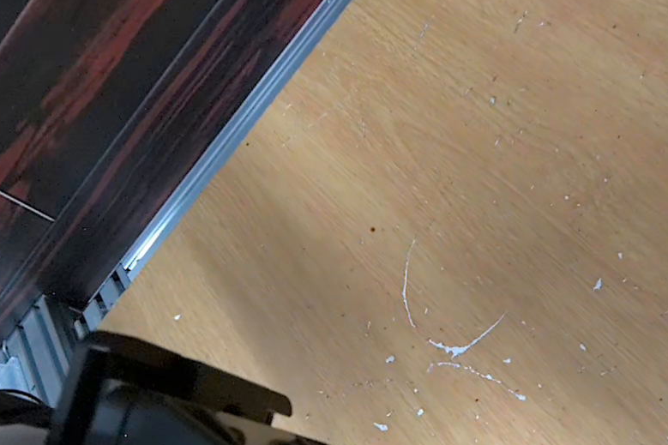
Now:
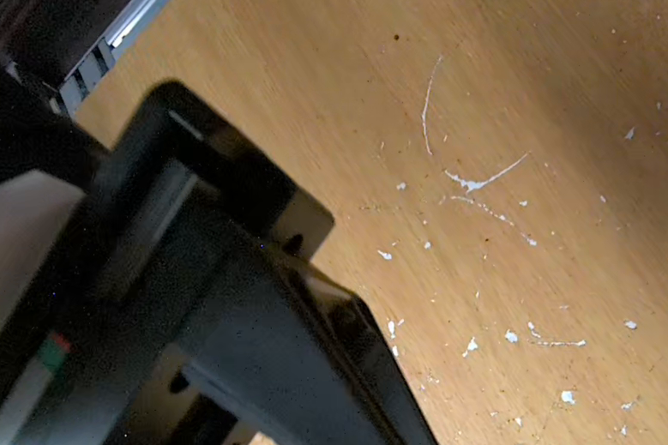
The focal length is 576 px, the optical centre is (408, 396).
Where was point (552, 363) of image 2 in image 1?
out of view
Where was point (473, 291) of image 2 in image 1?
out of view
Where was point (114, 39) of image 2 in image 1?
[130, 264]
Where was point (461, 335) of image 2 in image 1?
out of view
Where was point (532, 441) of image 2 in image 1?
out of view
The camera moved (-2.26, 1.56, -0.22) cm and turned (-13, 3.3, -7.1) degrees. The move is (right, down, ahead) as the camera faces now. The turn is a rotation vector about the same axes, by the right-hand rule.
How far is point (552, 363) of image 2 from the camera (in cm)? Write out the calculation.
Match in image 1: out of view, so can't triangulate
Depth by eye ≈ 34.4 cm
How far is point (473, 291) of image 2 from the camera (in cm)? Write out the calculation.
Match in image 1: out of view, so can't triangulate
Depth by eye ≈ 36.7 cm
